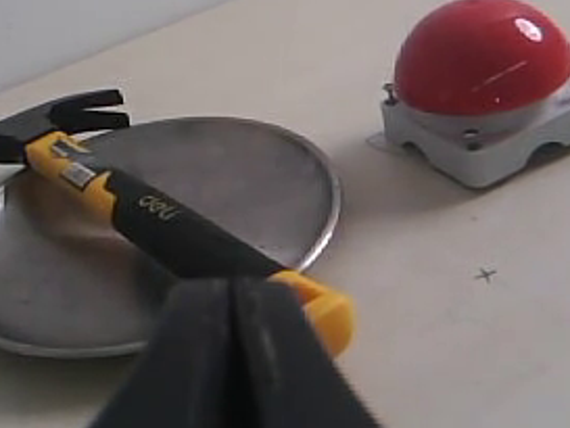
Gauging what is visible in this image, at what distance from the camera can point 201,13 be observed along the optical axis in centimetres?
78.4

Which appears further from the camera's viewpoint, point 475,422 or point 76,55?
point 76,55

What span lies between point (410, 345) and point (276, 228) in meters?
0.10

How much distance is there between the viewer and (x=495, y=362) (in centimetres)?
42.0

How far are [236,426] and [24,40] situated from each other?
0.66 m

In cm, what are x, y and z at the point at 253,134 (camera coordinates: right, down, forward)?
(-1.7, -4.4, 57.5)

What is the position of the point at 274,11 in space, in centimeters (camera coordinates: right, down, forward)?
(-0.7, -15.2, 76.4)

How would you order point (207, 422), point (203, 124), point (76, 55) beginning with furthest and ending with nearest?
point (76, 55) → point (203, 124) → point (207, 422)

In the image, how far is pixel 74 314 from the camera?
47.8cm

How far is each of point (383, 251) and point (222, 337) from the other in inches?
15.46

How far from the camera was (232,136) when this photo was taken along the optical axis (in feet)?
1.90

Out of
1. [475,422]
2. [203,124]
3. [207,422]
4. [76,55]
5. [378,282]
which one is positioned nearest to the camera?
[207,422]

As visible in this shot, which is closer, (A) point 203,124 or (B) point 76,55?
(A) point 203,124

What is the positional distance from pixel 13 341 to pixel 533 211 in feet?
0.81

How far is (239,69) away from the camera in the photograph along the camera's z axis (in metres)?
0.69

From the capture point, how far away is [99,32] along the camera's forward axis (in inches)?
29.44

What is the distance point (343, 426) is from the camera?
88 millimetres

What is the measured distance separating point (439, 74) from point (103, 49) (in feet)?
1.07

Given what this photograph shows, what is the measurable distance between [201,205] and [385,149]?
10.9 cm

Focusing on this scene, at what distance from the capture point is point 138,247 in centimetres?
48.5

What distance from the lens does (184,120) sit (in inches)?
23.64

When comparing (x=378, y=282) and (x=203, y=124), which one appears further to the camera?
(x=203, y=124)

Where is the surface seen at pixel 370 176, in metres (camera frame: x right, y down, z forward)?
(0.045, -0.020, 0.548)
